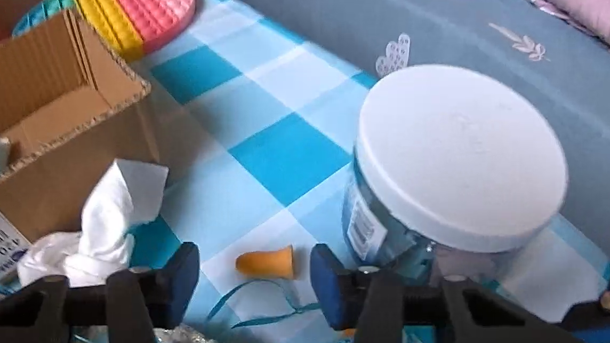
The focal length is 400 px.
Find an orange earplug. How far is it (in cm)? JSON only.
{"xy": [267, 261], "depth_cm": 18.2}
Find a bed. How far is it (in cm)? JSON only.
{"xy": [420, 13], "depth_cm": 57.3}
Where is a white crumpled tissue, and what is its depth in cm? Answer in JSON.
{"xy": [101, 232], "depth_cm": 16.7}
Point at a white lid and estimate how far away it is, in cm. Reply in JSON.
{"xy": [460, 162], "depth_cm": 13.8}
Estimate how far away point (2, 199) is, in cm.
14.9
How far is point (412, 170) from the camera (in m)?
0.138
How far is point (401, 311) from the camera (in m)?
0.078
